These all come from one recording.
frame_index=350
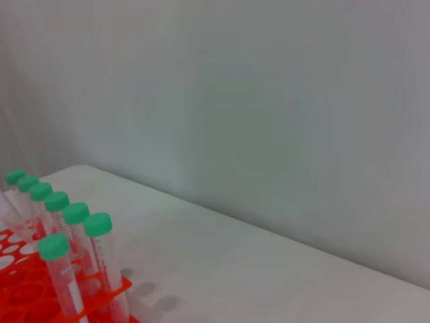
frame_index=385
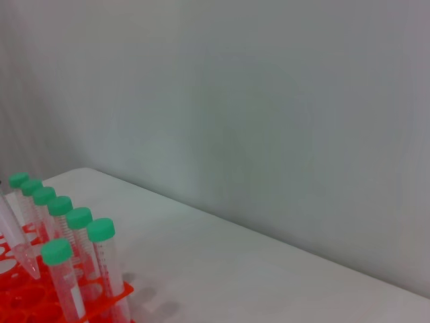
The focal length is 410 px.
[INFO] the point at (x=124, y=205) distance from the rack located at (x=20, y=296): 10.9 inches.
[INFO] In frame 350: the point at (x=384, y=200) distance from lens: 16.1 inches.
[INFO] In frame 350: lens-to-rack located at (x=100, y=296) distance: 13.7 inches.
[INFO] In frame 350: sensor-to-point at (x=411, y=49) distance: 13.5 inches.
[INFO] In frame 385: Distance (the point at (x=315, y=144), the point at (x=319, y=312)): 6.7 inches.
